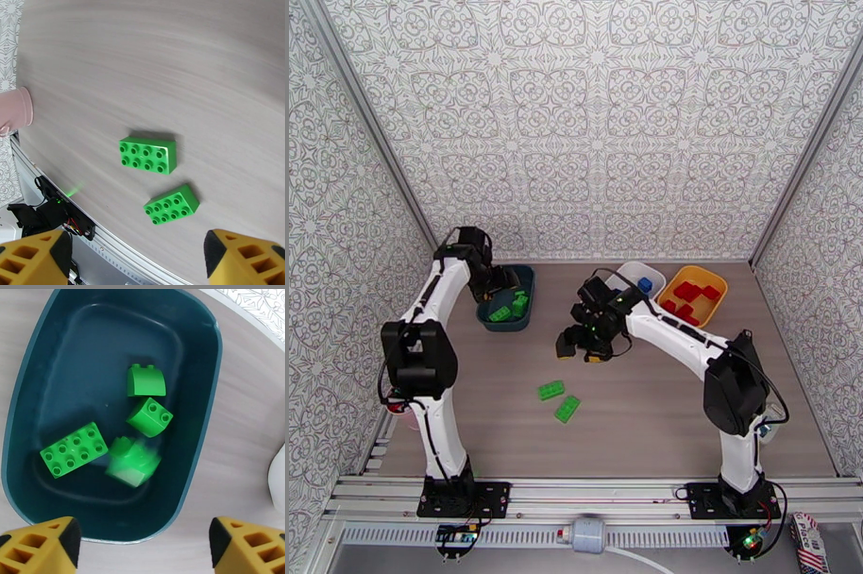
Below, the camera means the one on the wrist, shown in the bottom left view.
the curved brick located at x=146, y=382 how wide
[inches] 1.5 in, roughly.
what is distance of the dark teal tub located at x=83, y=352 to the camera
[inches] About 7.6 in.
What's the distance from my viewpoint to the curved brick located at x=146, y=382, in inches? That's 7.5 in.
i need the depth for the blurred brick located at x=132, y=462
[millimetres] The blurred brick located at x=132, y=462 sits about 195 mm away.
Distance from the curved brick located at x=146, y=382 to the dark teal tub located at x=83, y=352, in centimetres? ~7.3 cm
